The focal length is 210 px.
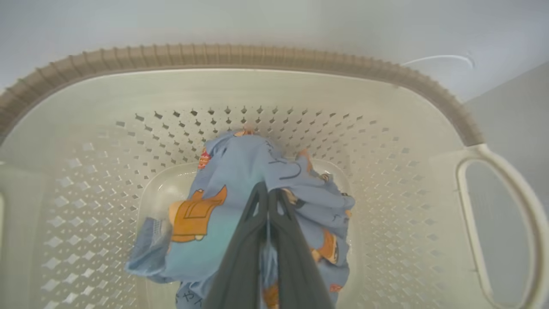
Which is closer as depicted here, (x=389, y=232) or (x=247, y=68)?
(x=247, y=68)

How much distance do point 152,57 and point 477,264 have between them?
240 millimetres

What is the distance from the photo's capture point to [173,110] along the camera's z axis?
157 mm

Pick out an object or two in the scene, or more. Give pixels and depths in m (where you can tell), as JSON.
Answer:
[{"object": "clothes", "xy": [240, 171]}, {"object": "basket", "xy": [257, 85], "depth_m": 0.148}]

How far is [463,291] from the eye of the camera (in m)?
0.129

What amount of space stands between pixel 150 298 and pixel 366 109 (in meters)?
0.259

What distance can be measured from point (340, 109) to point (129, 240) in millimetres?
220

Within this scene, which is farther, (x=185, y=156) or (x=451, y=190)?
(x=185, y=156)

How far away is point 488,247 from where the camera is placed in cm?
24.4

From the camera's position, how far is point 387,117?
16.7 centimetres

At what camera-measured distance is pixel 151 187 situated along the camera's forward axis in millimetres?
212

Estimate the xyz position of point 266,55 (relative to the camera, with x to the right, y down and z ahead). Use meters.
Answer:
(-0.005, -0.060, 0.132)

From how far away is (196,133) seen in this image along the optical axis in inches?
7.21

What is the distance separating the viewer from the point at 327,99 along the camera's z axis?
16.4cm

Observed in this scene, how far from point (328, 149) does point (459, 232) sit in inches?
4.85

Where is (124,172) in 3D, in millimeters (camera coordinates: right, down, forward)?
(-132, 20, 181)

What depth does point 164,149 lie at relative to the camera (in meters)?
0.193
